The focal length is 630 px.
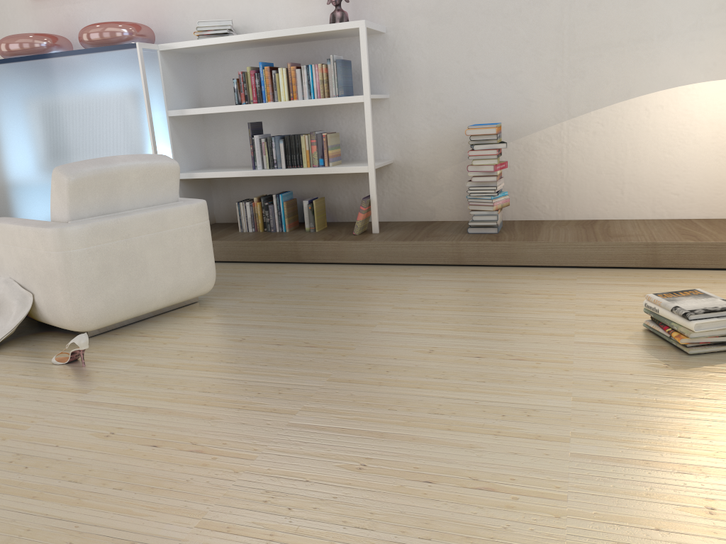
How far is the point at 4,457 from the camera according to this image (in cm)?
202

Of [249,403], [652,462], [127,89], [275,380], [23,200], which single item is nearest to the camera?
[652,462]

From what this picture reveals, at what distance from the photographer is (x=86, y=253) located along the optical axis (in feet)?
9.66

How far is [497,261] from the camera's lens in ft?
12.8

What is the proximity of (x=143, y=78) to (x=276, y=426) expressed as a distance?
127 inches

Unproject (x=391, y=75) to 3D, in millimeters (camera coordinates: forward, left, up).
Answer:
(4514, -206, 1412)

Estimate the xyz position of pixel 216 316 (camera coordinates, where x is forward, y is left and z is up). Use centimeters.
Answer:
(332, 77, -23)

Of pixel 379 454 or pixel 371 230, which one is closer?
pixel 379 454

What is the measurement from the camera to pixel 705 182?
13.3 feet

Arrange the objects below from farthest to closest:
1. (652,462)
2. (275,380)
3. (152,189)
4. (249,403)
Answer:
1. (152,189)
2. (275,380)
3. (249,403)
4. (652,462)

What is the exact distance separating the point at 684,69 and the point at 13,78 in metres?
4.73

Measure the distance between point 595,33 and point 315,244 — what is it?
2268mm

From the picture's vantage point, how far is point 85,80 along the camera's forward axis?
456 centimetres

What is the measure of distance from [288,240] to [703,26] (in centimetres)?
293

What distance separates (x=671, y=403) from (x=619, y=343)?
544mm

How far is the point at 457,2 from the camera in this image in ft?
13.9

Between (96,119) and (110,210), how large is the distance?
181 centimetres

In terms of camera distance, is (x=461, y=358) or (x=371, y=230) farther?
(x=371, y=230)

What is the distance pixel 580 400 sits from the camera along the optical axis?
6.97 feet

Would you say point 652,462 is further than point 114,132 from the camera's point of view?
No

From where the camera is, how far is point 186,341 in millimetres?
2973

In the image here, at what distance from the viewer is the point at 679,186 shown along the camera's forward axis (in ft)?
13.5

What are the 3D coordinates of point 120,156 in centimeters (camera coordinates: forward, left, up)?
(320, 123, 59)
